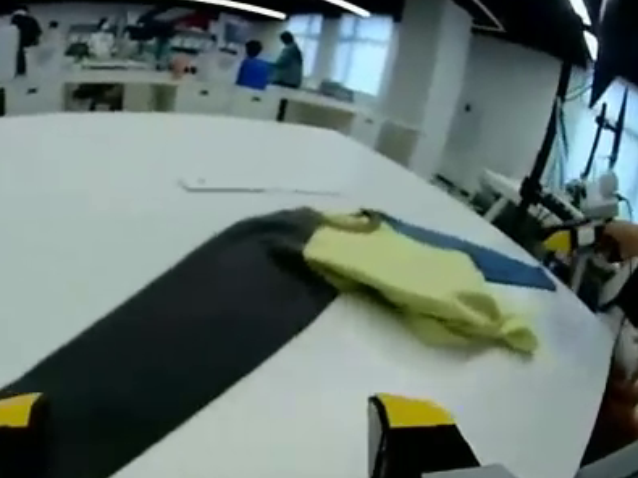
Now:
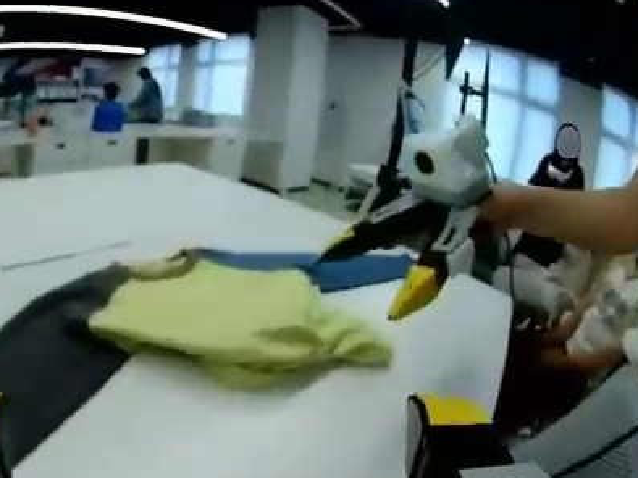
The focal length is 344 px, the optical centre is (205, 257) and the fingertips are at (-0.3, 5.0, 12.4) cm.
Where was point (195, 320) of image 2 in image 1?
[399, 273]
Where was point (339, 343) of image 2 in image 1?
[504, 324]
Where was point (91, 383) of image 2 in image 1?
[307, 308]
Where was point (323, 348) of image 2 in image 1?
[496, 323]
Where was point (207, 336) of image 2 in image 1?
[417, 287]
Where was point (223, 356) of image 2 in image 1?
[430, 307]
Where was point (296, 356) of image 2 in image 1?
[481, 322]
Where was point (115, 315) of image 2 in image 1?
[326, 252]
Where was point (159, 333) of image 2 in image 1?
[375, 275]
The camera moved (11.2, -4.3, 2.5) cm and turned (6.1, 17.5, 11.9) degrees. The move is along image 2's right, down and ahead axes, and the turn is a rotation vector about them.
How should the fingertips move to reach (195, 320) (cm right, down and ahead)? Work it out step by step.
In image 1: (399, 273)
Lens distortion: too large to triangulate
Depth ≈ 33.8 cm
Right of the camera = (x - centre x) · depth / focal length = (195 - 205) · 33.8 / 344 = -1.0 cm
Down from the camera = (y - centre y) · depth / focal length = (320 - 257) · 33.8 / 344 = 6.2 cm
From the fingertips = (right, down, depth) - fingertips = (-1.0, 6.2, 33.8) - (-0.3, 5.0, 12.4) = (-0.7, 1.2, 21.4) cm
Is that point where the fingertips would close? no
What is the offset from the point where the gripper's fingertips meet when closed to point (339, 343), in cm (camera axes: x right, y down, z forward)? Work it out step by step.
In image 1: (504, 324)
Lens distortion: too large to triangulate
Depth ≈ 32.1 cm
Right of the camera ≈ 13.6 cm
Down from the camera ≈ 8.7 cm
From the fingertips = (right, down, depth) - fingertips = (13.6, 8.7, 32.1) - (-0.3, 5.0, 12.4) = (13.9, 3.7, 19.7) cm
Is that point where the fingertips would close? no
